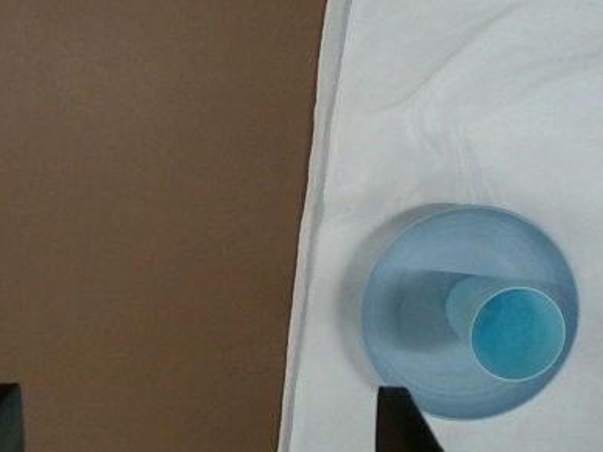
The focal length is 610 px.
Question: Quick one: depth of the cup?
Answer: 53 cm

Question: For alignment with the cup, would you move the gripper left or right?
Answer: right

